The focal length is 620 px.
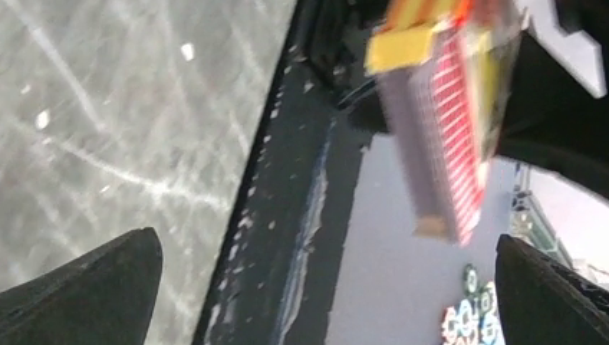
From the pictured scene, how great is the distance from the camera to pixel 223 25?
0.407m

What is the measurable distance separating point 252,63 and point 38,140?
0.547 feet

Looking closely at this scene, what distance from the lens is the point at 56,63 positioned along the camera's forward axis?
1.017 ft

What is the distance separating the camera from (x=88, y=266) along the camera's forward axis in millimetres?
117

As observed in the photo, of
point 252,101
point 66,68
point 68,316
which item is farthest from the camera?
point 252,101

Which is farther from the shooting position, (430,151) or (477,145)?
(477,145)

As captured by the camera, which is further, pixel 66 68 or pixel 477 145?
pixel 66 68

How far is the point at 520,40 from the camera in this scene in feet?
0.732

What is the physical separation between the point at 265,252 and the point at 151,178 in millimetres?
106

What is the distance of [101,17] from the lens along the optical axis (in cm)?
33.2

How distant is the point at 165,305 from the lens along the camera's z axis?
1.157 ft

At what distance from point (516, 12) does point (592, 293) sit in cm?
13.4

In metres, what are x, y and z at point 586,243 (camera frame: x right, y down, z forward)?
(0.502, 0.126, 1.065)

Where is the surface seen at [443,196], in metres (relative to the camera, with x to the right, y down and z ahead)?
(0.036, 0.006, 0.160)

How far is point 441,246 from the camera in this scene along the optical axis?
2.147 feet

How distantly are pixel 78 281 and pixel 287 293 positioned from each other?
1.094 ft

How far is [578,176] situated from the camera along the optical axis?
190 millimetres

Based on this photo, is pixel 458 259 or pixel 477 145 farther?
pixel 458 259

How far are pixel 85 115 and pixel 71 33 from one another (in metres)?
0.041

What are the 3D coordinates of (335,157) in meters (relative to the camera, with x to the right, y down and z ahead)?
(0.026, -0.012, 0.494)

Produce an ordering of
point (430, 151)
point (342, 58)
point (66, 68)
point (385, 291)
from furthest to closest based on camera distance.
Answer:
1. point (385, 291)
2. point (342, 58)
3. point (66, 68)
4. point (430, 151)

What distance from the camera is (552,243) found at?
941mm

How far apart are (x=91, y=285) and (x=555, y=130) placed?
0.147 meters
